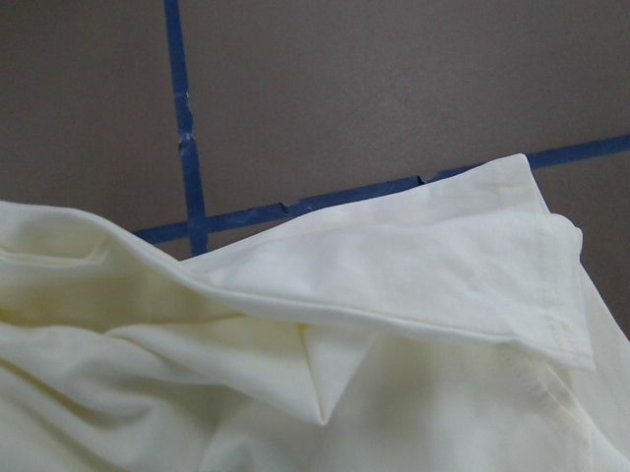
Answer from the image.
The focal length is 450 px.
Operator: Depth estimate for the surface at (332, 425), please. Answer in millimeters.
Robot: About 193 millimeters.
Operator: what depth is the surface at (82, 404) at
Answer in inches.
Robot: About 7.0 inches.
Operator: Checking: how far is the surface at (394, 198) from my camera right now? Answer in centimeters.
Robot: About 24.8 centimeters.
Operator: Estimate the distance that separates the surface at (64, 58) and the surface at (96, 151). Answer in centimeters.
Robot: About 8.3 centimeters.
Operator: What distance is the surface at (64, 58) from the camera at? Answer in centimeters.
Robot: About 30.2 centimeters.
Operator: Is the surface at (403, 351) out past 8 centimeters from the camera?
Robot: Yes.
